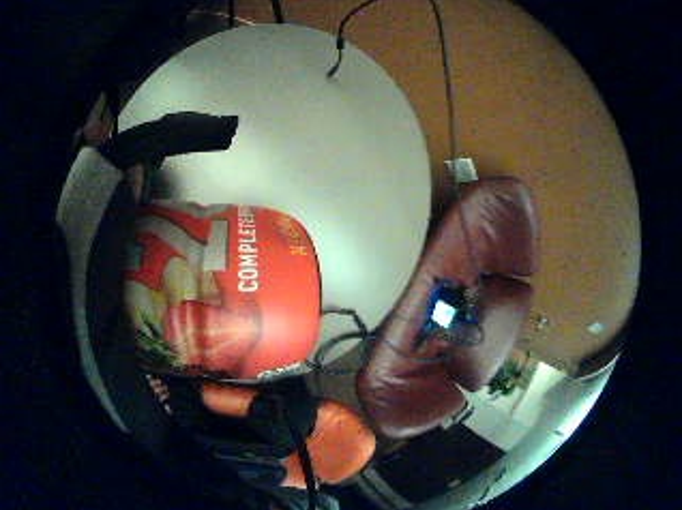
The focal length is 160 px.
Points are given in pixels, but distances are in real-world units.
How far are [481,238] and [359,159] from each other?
517 mm

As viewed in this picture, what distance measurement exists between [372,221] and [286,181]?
0.643 ft

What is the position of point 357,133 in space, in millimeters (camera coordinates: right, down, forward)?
(32, -254, 285)

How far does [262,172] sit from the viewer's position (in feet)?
0.795

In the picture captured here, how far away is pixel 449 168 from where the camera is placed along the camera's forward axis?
54.3cm

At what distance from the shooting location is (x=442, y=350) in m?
0.690

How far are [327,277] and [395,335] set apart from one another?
0.293m

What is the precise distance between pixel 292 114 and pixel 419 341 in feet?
2.365

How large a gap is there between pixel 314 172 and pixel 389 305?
15.00 inches

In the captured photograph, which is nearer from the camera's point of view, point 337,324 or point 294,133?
point 294,133

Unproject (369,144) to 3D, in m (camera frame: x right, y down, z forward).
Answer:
(0.062, -0.239, 0.301)

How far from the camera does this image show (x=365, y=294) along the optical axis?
38.8cm

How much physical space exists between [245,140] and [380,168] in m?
0.279

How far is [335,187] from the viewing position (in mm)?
298

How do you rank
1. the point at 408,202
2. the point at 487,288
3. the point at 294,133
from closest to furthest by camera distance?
the point at 294,133 < the point at 408,202 < the point at 487,288

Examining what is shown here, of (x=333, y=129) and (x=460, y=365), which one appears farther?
(x=460, y=365)

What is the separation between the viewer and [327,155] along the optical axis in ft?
0.905

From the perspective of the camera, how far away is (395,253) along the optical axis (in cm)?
39.5

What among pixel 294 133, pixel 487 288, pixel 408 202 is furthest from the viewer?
pixel 487 288

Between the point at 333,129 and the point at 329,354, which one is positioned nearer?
the point at 333,129

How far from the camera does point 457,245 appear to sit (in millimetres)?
449

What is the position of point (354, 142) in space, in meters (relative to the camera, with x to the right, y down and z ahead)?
(0.028, -0.233, 0.288)

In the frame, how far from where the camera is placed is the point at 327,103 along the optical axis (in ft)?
0.804
